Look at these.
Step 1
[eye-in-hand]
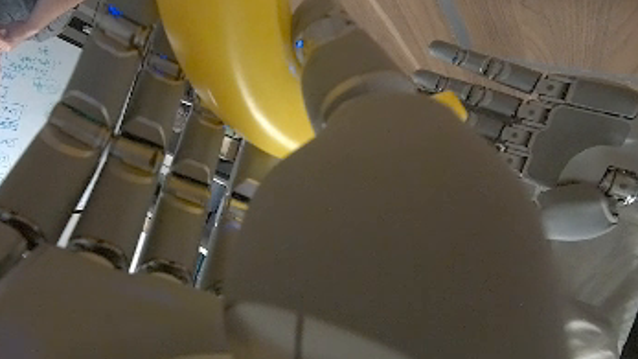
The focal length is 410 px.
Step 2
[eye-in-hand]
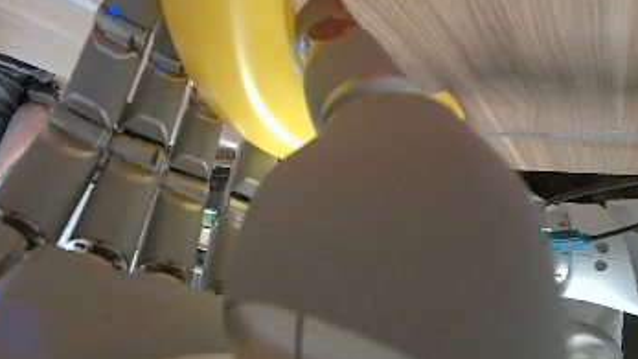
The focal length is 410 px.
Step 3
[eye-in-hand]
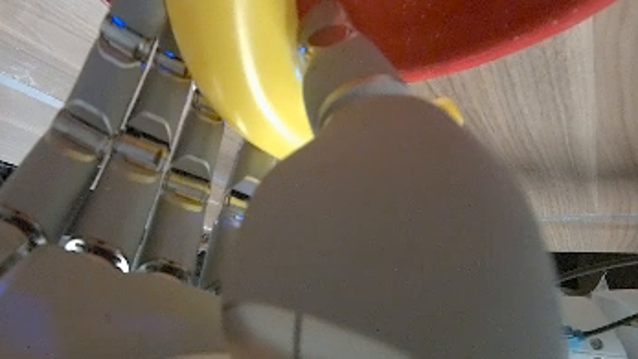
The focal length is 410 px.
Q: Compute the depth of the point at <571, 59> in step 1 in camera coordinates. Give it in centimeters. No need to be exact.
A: 56 centimeters.
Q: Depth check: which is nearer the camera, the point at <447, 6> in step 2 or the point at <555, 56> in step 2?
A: The point at <447, 6> in step 2.
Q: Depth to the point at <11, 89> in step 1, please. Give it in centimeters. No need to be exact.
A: 154 centimeters.
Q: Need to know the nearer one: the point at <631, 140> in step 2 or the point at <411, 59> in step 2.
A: The point at <411, 59> in step 2.
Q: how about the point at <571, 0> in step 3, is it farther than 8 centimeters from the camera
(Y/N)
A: Y.
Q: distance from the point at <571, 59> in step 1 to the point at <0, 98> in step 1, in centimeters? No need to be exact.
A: 191 centimeters.
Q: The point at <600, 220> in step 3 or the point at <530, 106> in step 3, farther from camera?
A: The point at <600, 220> in step 3.
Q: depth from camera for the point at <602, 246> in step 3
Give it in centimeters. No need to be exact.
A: 67 centimeters.
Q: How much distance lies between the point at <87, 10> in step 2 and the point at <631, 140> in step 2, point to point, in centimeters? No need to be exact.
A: 60 centimeters.
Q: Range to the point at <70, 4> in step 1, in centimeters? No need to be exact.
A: 111 centimeters.
